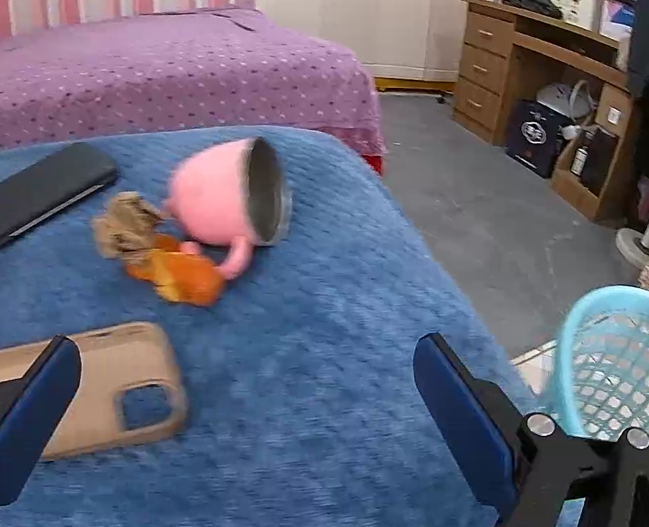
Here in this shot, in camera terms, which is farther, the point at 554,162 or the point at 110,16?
the point at 110,16

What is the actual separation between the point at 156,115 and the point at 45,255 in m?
0.72

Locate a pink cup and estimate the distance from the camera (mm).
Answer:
[225, 202], 257 mm

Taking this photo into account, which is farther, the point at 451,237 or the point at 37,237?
the point at 451,237

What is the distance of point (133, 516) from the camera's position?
144 millimetres

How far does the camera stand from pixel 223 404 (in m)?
0.20

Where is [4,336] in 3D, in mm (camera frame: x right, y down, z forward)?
(-200, 53, 200)

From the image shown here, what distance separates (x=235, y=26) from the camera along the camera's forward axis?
4.358 feet

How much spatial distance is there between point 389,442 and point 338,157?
0.30 metres

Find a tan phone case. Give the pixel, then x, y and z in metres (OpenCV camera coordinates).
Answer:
[113,387], at (-0.110, 0.070, 0.193)

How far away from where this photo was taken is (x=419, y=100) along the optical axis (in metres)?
2.49

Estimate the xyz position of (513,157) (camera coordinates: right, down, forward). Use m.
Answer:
(0.999, -0.515, 1.916)

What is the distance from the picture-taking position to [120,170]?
354 millimetres

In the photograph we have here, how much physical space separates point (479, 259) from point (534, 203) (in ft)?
1.92

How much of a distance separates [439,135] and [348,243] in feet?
6.27

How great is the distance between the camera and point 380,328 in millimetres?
251

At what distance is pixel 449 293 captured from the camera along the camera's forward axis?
0.29 metres

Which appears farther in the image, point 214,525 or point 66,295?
point 66,295

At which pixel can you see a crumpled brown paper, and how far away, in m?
(126,225), 0.237 m

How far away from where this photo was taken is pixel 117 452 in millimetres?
166

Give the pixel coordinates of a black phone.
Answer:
[40, 196]
